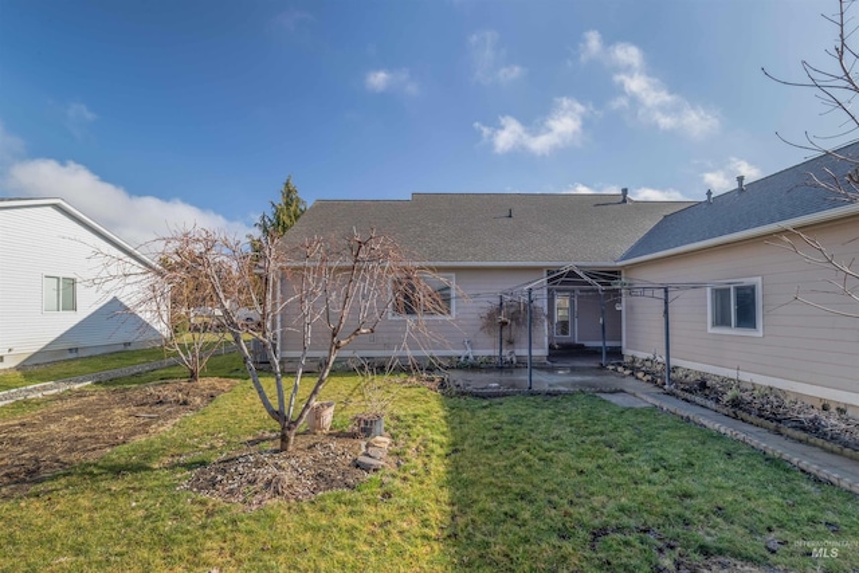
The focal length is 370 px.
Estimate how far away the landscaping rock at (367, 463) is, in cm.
412.9
